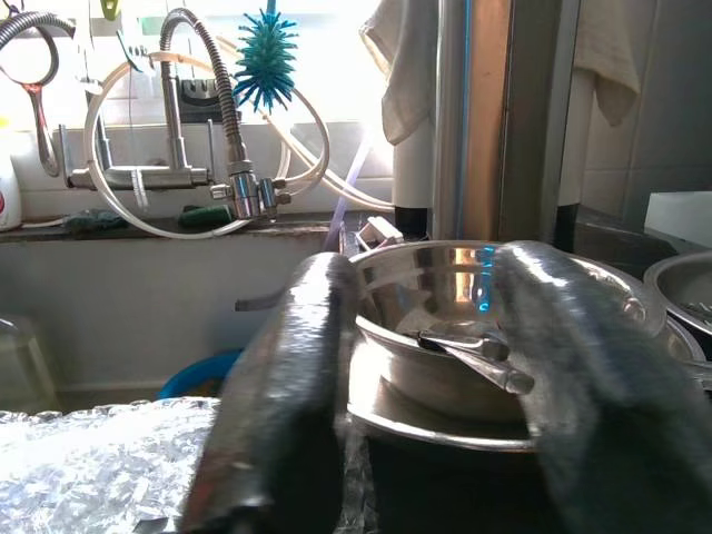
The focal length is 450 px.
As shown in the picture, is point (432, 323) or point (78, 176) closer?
point (432, 323)

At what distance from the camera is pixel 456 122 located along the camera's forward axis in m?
0.370

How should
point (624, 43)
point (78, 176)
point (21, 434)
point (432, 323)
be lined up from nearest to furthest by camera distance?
point (21, 434), point (432, 323), point (624, 43), point (78, 176)

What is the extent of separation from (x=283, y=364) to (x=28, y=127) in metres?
0.718

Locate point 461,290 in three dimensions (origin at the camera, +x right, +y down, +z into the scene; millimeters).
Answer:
(59, 17, 249)

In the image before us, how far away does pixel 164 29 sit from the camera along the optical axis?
50.3 centimetres

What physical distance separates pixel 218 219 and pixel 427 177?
274mm

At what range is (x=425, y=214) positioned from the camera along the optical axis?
1.628 ft

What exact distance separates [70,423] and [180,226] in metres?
0.449

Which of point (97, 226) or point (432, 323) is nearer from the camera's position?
point (432, 323)

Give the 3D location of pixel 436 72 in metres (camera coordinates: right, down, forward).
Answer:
(0.069, -0.159, 0.377)

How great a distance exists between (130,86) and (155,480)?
1.868 feet

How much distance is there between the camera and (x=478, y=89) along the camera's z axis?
35.6cm

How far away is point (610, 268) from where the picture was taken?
0.741 ft

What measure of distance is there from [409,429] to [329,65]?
548mm

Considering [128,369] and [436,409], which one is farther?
[128,369]

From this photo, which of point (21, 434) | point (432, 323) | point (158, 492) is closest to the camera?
point (158, 492)

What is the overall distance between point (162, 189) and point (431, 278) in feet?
1.454

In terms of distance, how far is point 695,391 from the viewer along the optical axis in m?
0.061

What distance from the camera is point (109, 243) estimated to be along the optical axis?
57.5 cm

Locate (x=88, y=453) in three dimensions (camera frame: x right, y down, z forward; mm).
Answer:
(-83, 60, 138)

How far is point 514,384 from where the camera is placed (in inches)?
3.07

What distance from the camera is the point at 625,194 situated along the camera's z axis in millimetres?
653
